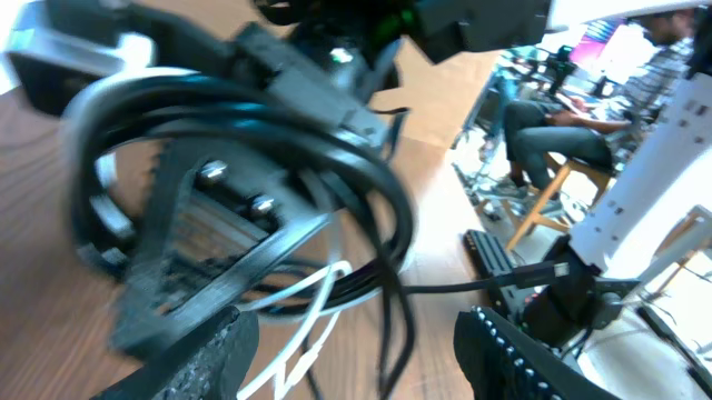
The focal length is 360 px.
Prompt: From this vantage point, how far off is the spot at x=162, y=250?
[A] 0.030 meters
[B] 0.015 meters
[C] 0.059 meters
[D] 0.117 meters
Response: D

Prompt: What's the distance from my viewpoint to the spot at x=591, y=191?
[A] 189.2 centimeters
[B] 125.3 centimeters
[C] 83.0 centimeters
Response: A

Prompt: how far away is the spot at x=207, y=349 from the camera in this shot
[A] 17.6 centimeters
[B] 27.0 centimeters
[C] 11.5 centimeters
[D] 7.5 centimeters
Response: D

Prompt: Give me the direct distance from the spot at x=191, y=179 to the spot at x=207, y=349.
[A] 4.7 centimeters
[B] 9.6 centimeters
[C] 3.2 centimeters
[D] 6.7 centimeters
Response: D

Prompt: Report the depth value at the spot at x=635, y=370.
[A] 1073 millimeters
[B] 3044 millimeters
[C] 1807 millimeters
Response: C

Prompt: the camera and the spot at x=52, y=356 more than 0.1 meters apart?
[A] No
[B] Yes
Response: B

